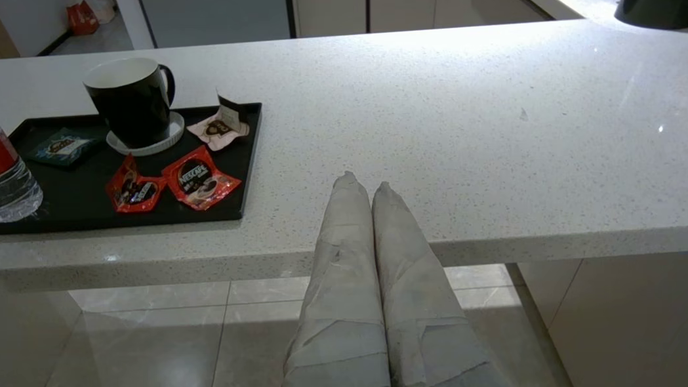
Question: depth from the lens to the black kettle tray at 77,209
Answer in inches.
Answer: About 17.9 inches.

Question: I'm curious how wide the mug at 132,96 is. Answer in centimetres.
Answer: Something like 10.5 centimetres.

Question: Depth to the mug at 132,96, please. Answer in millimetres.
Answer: Looks like 487 millimetres.

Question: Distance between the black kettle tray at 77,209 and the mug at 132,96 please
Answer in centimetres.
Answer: 14.4 centimetres

